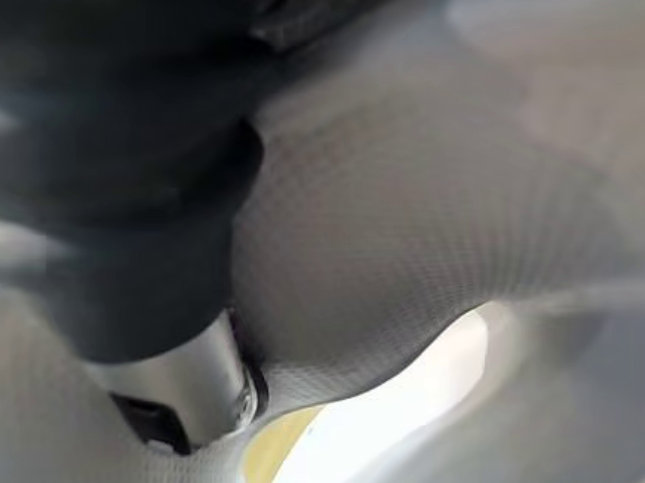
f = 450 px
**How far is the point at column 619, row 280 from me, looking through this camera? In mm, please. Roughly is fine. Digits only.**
109

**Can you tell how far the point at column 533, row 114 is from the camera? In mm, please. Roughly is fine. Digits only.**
73

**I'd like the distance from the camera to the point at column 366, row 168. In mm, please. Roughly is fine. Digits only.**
77

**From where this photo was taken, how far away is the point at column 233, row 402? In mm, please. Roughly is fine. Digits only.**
89

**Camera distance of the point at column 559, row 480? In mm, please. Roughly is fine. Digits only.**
149

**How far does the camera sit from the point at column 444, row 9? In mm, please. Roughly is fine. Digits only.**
61

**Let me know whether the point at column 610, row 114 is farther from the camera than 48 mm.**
yes

